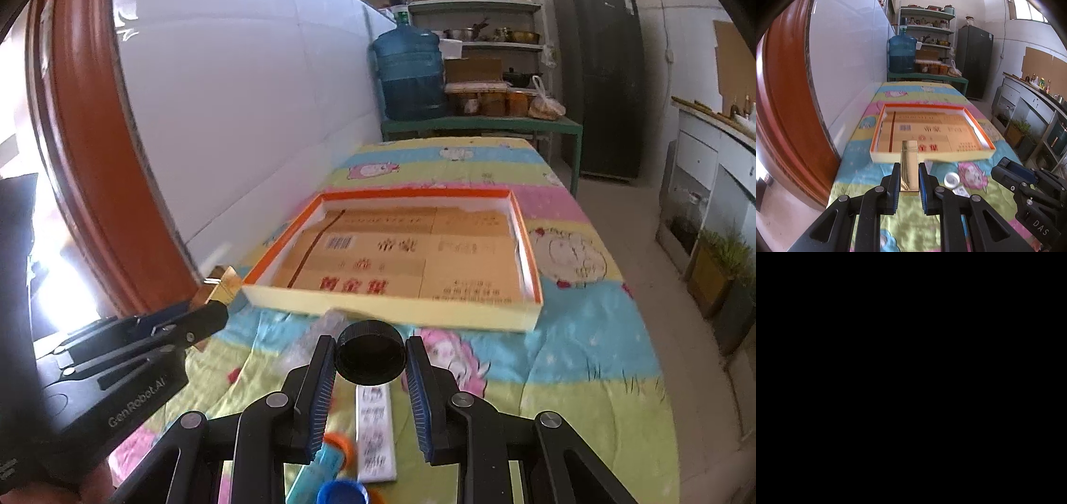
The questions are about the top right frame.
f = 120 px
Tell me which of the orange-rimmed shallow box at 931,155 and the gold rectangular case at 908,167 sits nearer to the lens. the gold rectangular case
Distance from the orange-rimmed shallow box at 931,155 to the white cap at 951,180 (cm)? 6.6 centimetres
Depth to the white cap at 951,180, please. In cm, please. 21.0 centimetres
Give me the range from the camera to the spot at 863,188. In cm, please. 19.5 centimetres
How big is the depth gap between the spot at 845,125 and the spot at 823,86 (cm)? 11.2 centimetres
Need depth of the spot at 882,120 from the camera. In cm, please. 35.9 centimetres
